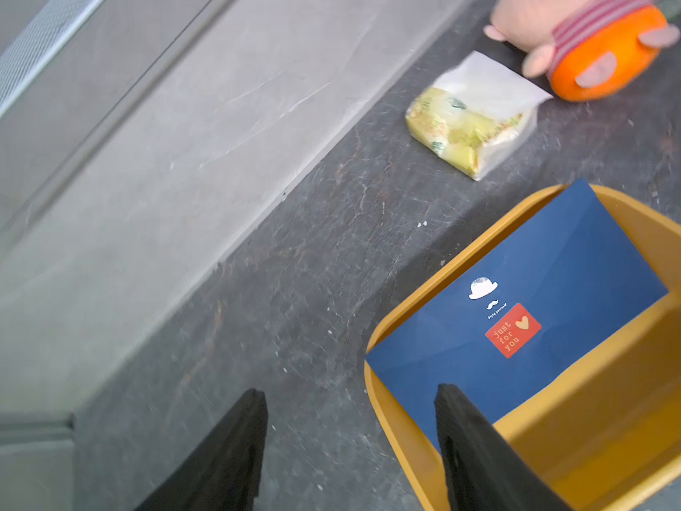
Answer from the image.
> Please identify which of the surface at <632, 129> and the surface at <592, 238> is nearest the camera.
Looking at the surface at <632, 129> and the surface at <592, 238>, the camera sits closer to the surface at <592, 238>.
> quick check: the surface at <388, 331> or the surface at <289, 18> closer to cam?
The nearer to the camera, of the surface at <388, 331> and the surface at <289, 18>, is the surface at <388, 331>.
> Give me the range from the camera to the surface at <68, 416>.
The surface at <68, 416> appears at a camera distance of 546 millimetres.
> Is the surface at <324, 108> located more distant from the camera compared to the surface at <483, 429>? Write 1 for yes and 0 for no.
1
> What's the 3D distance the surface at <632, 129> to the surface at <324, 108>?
In the real scene, the surface at <632, 129> and the surface at <324, 108> are separated by 375 millimetres, point to point.
